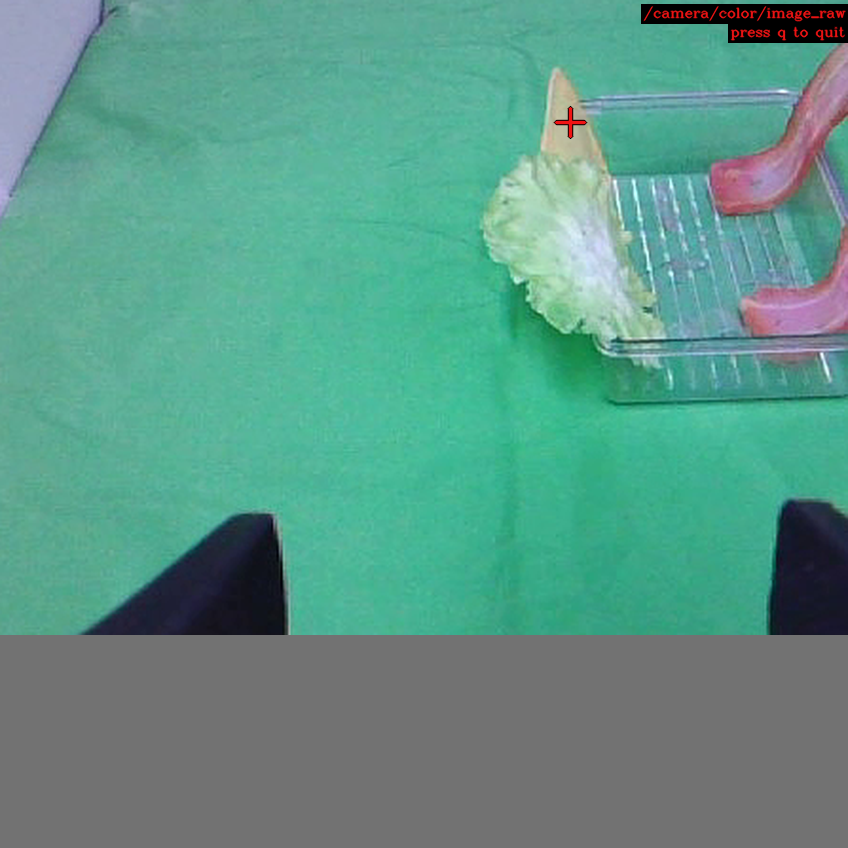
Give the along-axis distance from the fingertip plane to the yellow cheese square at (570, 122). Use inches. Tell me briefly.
Looks like 15.3 in.

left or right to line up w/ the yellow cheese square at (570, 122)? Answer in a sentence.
For the yellow cheese square at (570, 122), it's right.

